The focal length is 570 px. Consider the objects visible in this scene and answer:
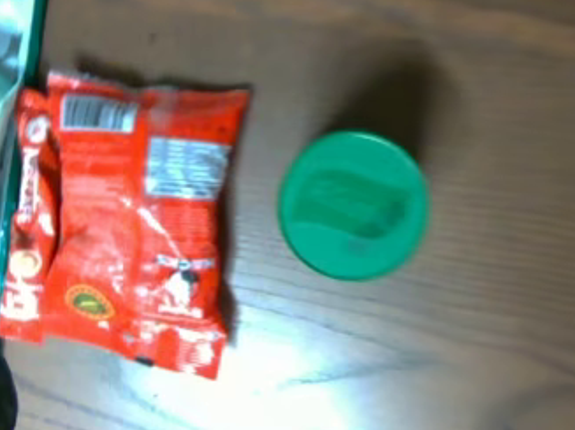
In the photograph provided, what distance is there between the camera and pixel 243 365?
35.2cm

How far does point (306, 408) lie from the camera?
0.35m

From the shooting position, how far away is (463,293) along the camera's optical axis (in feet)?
1.08

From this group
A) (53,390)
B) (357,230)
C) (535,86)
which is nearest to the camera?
(357,230)

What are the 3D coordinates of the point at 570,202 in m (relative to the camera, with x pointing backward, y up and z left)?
(-0.315, 0.007, -0.157)

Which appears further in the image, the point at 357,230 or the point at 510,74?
the point at 510,74

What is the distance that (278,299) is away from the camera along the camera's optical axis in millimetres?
343

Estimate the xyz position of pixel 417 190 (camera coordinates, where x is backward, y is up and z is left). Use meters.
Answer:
(-0.239, 0.011, -0.054)

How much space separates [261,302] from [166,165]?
4.02 inches

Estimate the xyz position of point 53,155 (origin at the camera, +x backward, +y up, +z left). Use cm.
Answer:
(-33.1, 3.5, 13.6)

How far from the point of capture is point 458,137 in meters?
0.32

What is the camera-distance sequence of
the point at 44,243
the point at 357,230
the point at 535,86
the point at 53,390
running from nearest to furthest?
the point at 357,230, the point at 535,86, the point at 44,243, the point at 53,390

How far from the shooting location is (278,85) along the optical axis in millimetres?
323

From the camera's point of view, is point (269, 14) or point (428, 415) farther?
point (428, 415)

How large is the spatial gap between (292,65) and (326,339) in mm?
161

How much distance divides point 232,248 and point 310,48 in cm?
12.5

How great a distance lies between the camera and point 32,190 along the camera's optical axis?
331 mm

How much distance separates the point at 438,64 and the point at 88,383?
28.7cm

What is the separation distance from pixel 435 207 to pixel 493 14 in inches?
4.37

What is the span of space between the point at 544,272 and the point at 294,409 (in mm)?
166

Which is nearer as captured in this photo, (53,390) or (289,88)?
(289,88)

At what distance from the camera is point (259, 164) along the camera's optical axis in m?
0.33

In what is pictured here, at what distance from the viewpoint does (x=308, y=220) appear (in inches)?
9.78
